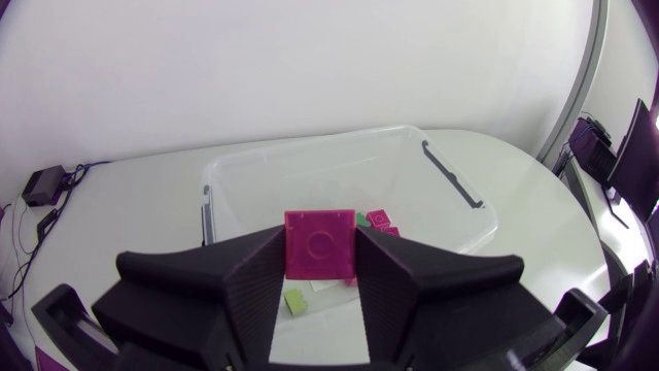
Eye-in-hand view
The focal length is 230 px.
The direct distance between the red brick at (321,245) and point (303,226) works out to 0.01 m.
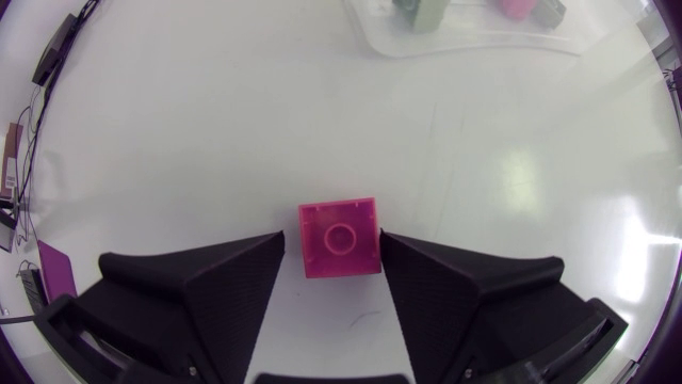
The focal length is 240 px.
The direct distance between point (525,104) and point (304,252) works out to 0.16 m.
